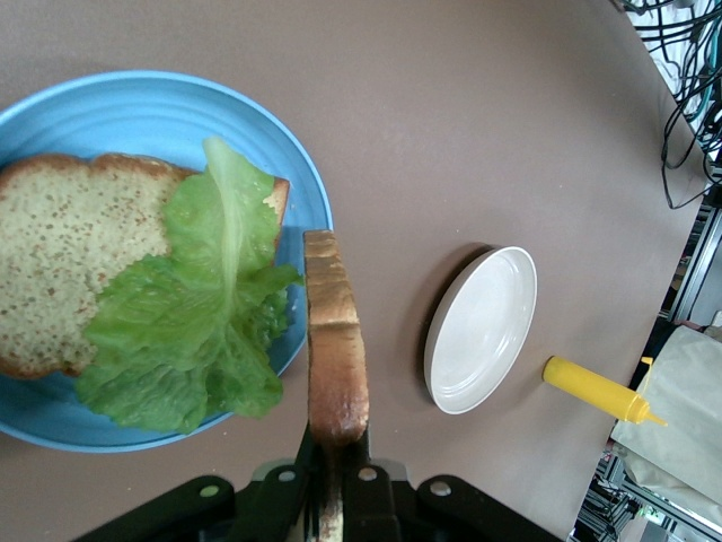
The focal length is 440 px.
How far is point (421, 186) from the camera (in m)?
0.375
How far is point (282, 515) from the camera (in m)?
0.095
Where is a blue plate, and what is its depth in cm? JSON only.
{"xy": [153, 113], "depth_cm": 20.9}
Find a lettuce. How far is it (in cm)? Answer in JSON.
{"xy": [184, 328], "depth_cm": 21.7}
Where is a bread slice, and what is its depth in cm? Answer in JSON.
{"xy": [79, 219], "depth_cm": 19.1}
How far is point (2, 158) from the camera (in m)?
0.174
